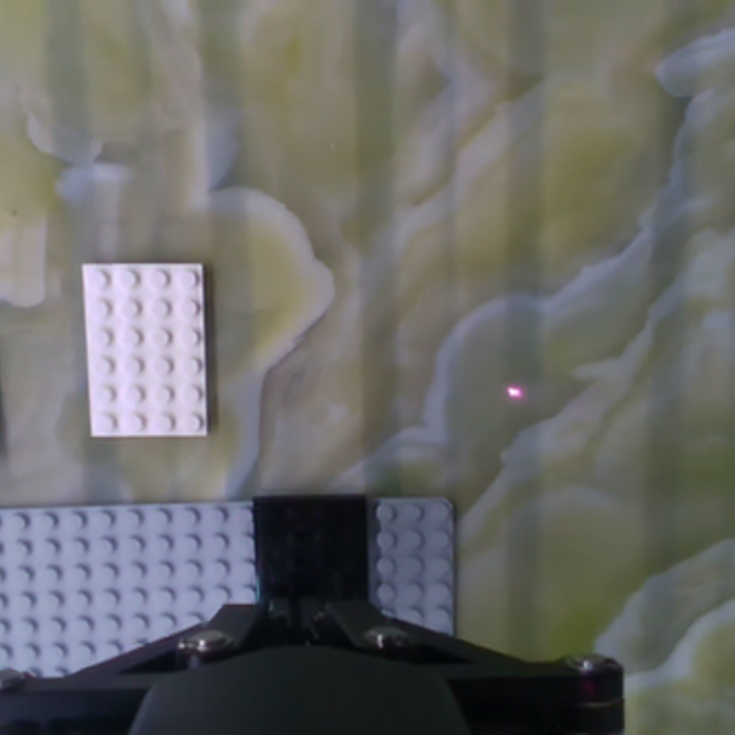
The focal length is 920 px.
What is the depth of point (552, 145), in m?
0.25
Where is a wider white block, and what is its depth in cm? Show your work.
Position in the image: (148, 337)
Opposite edges: (143, 264), (149, 435)
Span in the image = sqrt((149 - 143)**2 + (435 - 264)**2) = 171 px
Physical span ~ 4.7 cm
Distance from the camera = focal length * physical span / span in the image = 920 * 4.7 / 171 = 25.3 cm
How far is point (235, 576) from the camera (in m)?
0.27
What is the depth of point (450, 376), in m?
0.26
